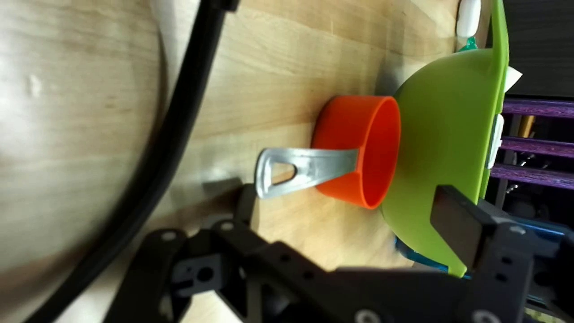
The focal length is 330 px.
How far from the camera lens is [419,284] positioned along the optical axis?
9.1cm

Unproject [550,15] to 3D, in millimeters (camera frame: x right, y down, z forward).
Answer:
(854, -477, 1073)

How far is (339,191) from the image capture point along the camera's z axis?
0.201 metres

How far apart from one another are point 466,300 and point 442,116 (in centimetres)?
17.8

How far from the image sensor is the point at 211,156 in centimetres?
13.6

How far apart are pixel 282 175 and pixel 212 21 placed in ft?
0.303

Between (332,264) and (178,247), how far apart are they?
0.622ft

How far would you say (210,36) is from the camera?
0.107 meters

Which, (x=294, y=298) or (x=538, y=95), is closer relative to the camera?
(x=294, y=298)

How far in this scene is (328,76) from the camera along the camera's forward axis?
0.208 meters

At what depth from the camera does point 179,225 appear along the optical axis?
0.128 meters

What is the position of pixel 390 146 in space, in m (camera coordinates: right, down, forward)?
(0.076, -0.011, 0.243)

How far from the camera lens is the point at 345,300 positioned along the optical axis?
0.241ft

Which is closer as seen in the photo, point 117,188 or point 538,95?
point 117,188

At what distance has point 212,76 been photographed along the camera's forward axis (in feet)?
0.425

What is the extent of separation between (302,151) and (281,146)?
31mm

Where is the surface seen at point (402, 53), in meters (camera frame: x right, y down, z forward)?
(0.115, -0.107, 0.327)

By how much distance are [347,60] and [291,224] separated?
0.385ft

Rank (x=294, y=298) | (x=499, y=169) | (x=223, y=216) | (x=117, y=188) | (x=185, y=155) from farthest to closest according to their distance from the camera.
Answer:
(x=499, y=169)
(x=223, y=216)
(x=185, y=155)
(x=117, y=188)
(x=294, y=298)

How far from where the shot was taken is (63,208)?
0.093m

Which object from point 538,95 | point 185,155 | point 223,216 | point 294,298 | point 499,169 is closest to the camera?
point 294,298

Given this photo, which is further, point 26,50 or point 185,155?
point 185,155

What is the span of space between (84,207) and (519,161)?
136.7 centimetres
